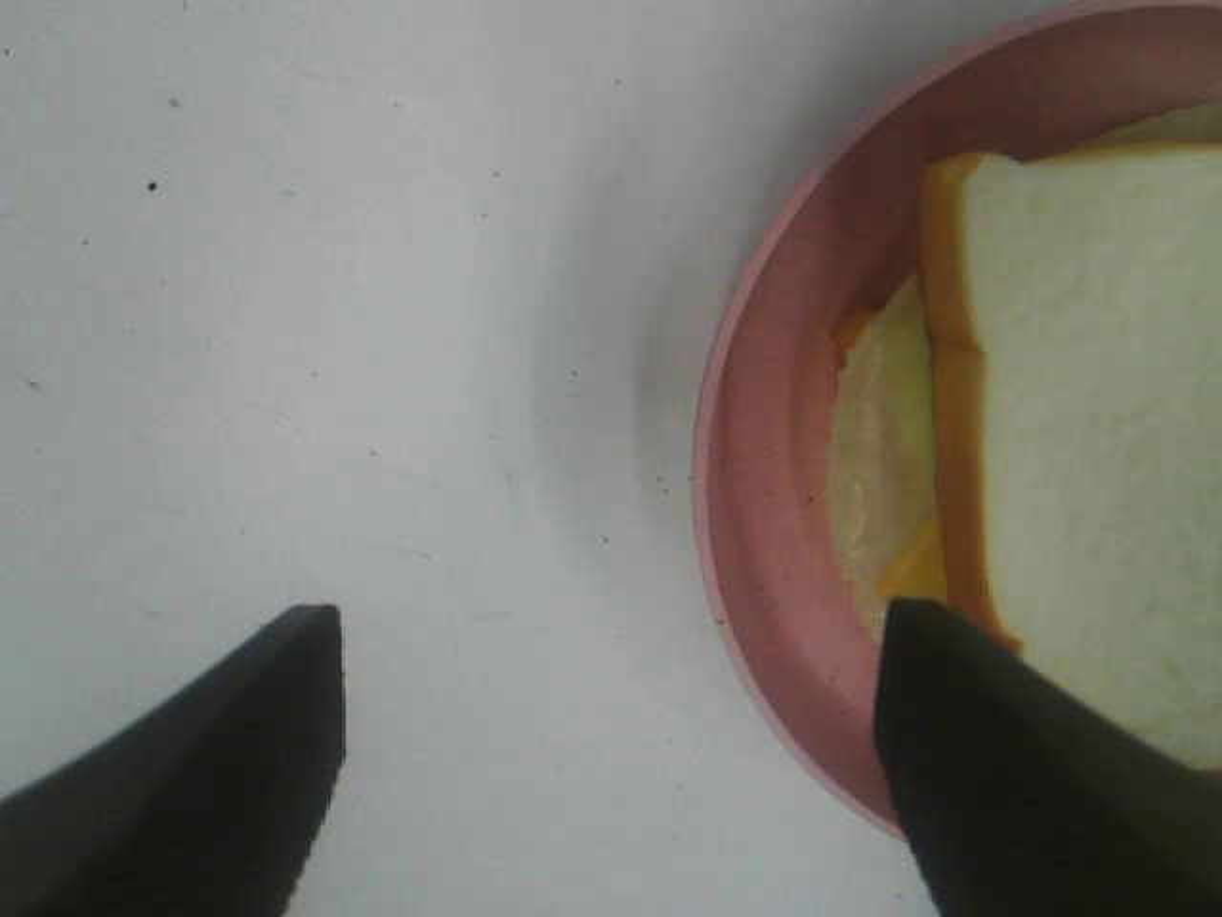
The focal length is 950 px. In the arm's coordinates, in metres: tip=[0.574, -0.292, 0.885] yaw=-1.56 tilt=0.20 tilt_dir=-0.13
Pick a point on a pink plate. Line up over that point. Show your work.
Pink plate: pixel (1075, 71)
Spot straight below the gripper: (585, 463)
Offset right in the picture ≈ 0.108 m
Offset up in the picture ≈ 0.094 m
Picture right, in the arm's axes = (cos(yaw), sin(yaw)) = (cos(-1.56), sin(-1.56)) = (0.011, -1.000)
Picture up, in the arm's axes = (-sin(yaw), cos(yaw)) = (1.000, 0.011)
Move = offset right * picture right + offset up * picture up = 0.108 * (0.011, -1.000) + 0.094 * (1.000, 0.011) = (0.095, -0.107) m
Target = tip + move = (0.574, -0.292) + (0.095, -0.107) = (0.669, -0.399) m
Length of the move = sqrt(0.095^2 + (-0.107)^2) = 0.143 m
Already lined up (within 0.02 m)? 0.143 >= 0.02, so no
